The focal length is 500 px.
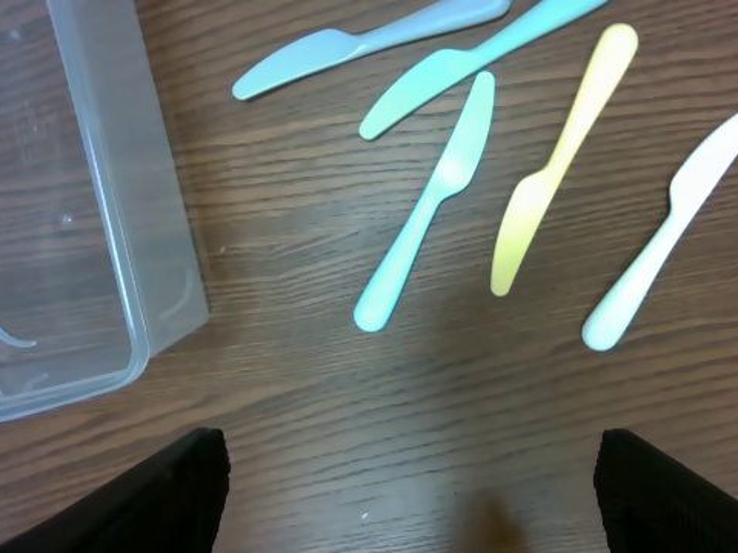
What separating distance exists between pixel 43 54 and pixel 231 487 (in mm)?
307

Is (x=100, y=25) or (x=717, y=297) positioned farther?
(x=717, y=297)

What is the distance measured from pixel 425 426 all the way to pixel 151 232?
20.1 centimetres

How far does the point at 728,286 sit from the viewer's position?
28.9cm

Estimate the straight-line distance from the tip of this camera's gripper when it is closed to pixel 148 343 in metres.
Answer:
0.177

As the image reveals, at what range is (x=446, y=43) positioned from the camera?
296mm

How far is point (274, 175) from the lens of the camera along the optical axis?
318mm

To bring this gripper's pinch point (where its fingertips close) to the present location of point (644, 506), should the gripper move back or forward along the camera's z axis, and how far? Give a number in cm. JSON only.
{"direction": "back", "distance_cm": 2.1}

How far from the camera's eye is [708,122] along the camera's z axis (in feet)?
0.923

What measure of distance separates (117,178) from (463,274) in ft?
0.639

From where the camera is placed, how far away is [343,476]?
0.334 m

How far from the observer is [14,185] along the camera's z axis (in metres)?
0.340

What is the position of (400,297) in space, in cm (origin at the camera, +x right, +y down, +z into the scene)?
(2.1, 1.3, 31.6)

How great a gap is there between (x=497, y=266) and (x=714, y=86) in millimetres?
166

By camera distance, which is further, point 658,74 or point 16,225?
point 16,225

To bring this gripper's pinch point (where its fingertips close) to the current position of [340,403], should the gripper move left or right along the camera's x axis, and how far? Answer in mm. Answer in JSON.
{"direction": "left", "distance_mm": 24}

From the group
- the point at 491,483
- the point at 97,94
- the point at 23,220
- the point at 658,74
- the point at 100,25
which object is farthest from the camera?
the point at 23,220

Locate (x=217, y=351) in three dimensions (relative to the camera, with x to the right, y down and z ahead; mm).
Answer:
(-99, 49, 335)

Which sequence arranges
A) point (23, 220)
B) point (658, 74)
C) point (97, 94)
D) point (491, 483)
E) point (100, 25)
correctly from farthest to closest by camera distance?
1. point (23, 220)
2. point (491, 483)
3. point (658, 74)
4. point (100, 25)
5. point (97, 94)

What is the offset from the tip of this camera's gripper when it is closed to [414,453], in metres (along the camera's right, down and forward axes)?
(0.024, 0.082, 0.231)

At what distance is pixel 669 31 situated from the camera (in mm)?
279

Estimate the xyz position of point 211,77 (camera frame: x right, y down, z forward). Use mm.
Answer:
(-98, -124, 317)

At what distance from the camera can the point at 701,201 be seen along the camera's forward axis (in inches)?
11.09

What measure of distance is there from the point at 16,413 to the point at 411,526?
0.774 ft

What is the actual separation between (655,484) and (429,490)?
280 millimetres

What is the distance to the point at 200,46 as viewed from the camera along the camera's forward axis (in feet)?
1.036

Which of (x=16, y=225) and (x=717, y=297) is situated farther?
(x=16, y=225)
